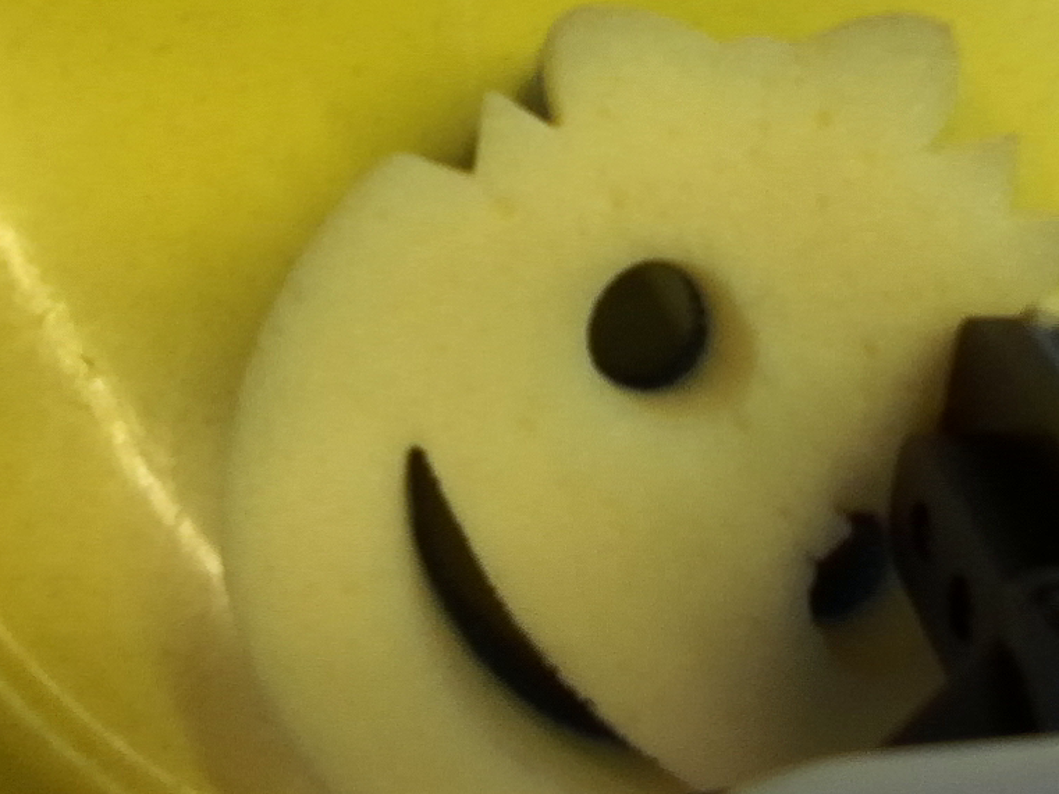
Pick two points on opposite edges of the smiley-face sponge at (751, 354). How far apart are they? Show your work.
Real size ~ 9.6 cm
Endpoints: (272, 702), (1015, 163)
Size in pixels = sqrt((1015 - 272)**2 + (702 - 163)**2) = 918 px
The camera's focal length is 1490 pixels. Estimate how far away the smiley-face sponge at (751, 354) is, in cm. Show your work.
Depth = focal length * real size / size in pixels = 1490 * 9.6 / 918 = 15.6 cm
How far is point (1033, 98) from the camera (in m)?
0.188
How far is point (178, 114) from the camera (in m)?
0.190
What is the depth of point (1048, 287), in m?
0.151
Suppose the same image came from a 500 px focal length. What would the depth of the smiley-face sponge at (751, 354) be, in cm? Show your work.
Depth = focal length * real size / size in pixels = 500 * 9.6 / 918 = 5.2 cm
